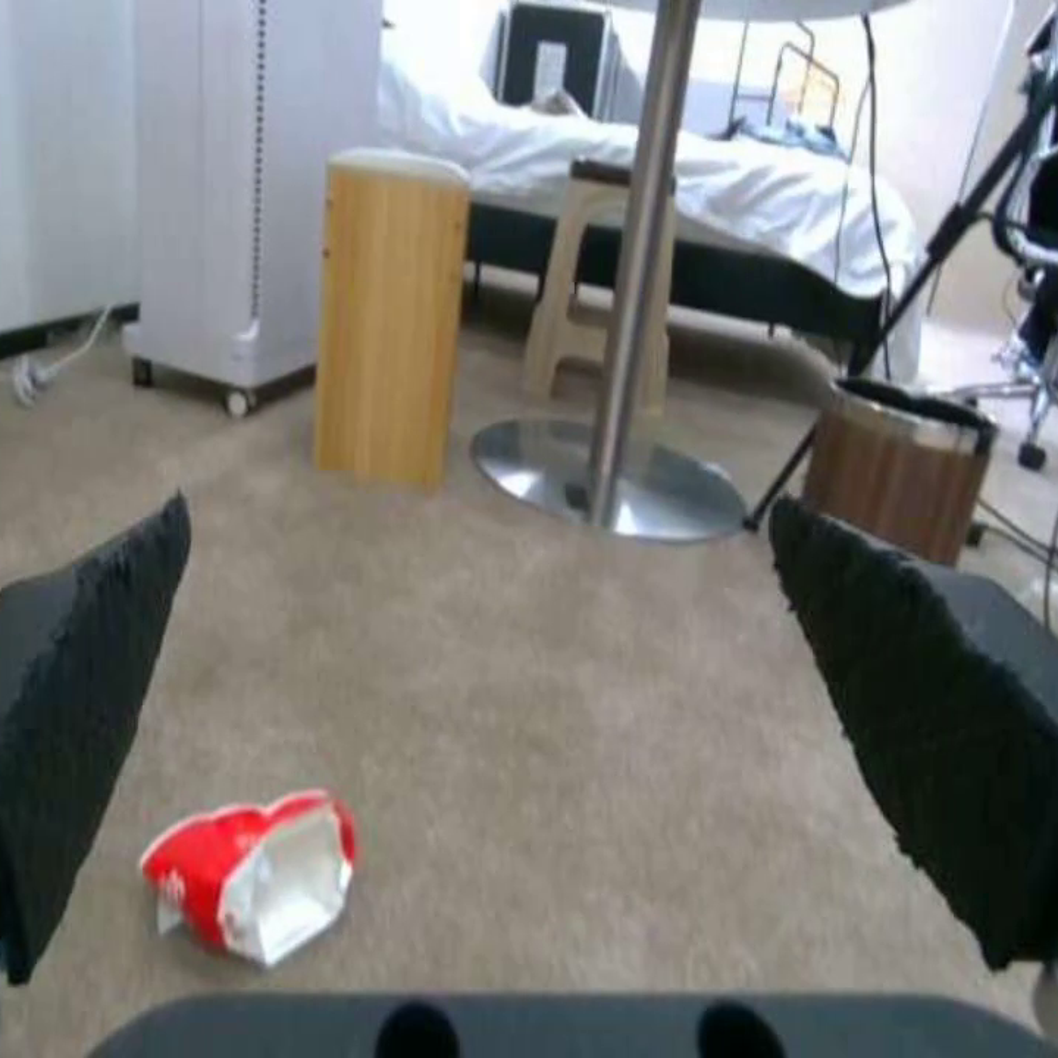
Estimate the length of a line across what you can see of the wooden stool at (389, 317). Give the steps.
True size ≈ 23.5 cm
Opposite edges: (322, 312), (458, 323)
Size in pixels = sqrt((458 - 322)^2 + (323 - 312)^2) = 136 px
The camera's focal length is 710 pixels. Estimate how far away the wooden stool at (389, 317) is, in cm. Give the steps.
Depth = focal length * true size / size in pixels = 710 * 23.5 / 136 = 122.7 cm
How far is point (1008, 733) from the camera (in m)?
0.079
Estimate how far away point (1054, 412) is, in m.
2.292
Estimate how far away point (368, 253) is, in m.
1.195
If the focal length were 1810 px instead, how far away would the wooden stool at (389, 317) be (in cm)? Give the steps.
Depth = focal length * true size / size in pixels = 1810 * 23.5 / 136 = 312.8 cm
